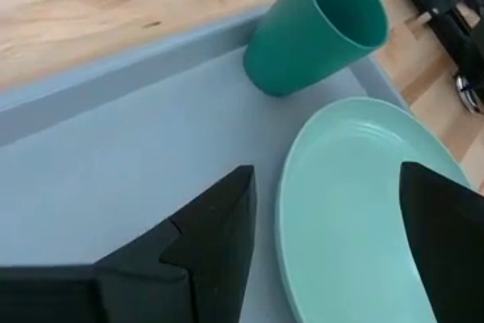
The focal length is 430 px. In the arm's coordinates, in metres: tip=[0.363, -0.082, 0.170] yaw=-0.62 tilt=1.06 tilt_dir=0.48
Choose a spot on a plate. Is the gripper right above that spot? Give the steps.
Plate: pixel (369, 216)
Spot straight below the gripper: (104, 277)
Error right in the picture ≈ 0.203 m
Error up in the picture ≈ 0.068 m
Picture right, in the arm's axes = (cos(yaw), sin(yaw)) = (cos(-0.62), sin(-0.62)) = (0.814, -0.581)
Picture up, in the arm's axes = (-sin(yaw), cos(yaw)) = (0.581, 0.814)
Move = error right · picture right + error up · picture up = 0.203 · (0.814, -0.581) + 0.068 · (0.581, 0.814) = (0.205, -0.063) m
Target = tip + move = (0.363, -0.082) + (0.205, -0.063) = (0.568, -0.145) m
Distance to move = √(0.205² + (-0.063)²) = 0.214 m
Lined up (within 0.02 m)? 0.214 ≥ 0.02, so no
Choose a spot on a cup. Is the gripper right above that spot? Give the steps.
Cup: pixel (315, 24)
Spot straight below the gripper: (104, 277)
Error right in the picture ≈ 0.079 m
Error up in the picture ≈ 0.160 m
Picture right, in the arm's axes = (cos(yaw), sin(yaw)) = (cos(-0.62), sin(-0.62)) = (0.814, -0.581)
Picture up, in the arm's axes = (-sin(yaw), cos(yaw)) = (0.581, 0.814)
Move = error right · picture right + error up · picture up = 0.079 · (0.814, -0.581) + 0.160 · (0.581, 0.814) = (0.157, 0.084) m
Target = tip + move = (0.363, -0.082) + (0.157, 0.084) = (0.520, 0.002) m
Distance to move = √(0.157² + 0.084²) = 0.178 m
Lined up (within 0.02 m)? 0.178 ≥ 0.02, so no
